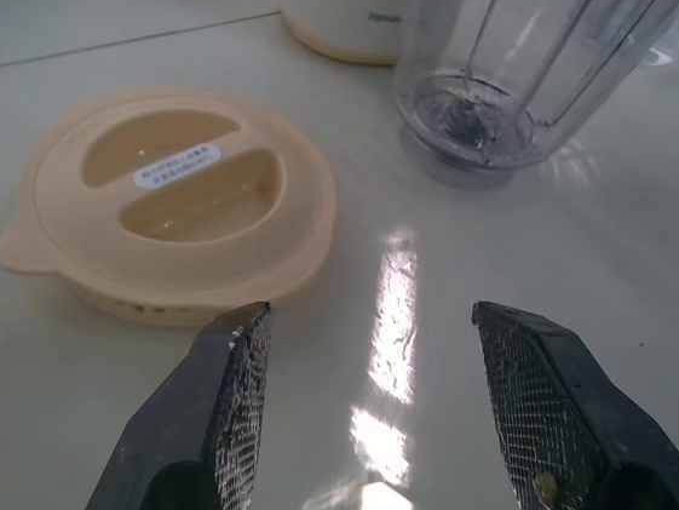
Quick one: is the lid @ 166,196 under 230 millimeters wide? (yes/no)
yes

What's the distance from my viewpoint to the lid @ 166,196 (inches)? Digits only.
8.0

